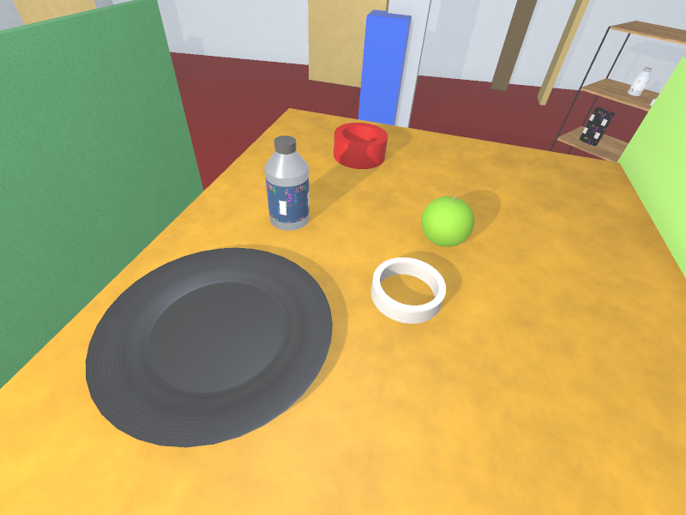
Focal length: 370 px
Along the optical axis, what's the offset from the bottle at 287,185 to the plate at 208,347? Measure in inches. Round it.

-4

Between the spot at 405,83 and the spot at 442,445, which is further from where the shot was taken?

spot at 405,83

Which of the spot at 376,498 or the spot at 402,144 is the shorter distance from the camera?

spot at 376,498

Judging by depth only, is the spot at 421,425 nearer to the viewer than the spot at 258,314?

Yes.

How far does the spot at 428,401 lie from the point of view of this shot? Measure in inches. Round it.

15

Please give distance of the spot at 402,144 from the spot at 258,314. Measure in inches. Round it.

21

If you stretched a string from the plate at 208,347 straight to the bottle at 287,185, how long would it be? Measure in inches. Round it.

9

